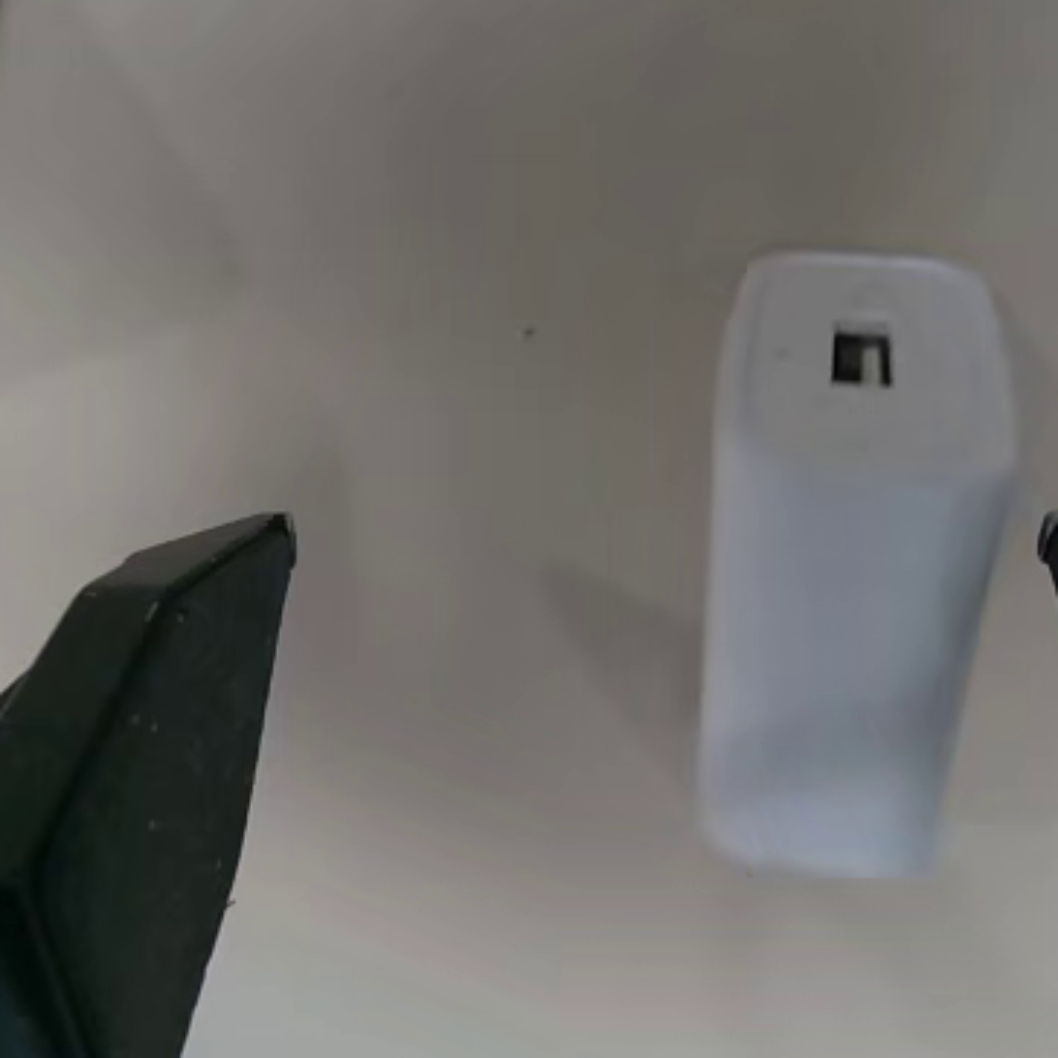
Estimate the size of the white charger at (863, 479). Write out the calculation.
Actual size ≈ 6.1 cm
Endpoints: (844, 877), (875, 256)
Apparent size = sqrt((875 - 844)^2 + (877 - 256)^2) = 622 px
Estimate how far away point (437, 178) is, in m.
0.112
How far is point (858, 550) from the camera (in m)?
0.095
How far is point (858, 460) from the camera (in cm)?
9.1
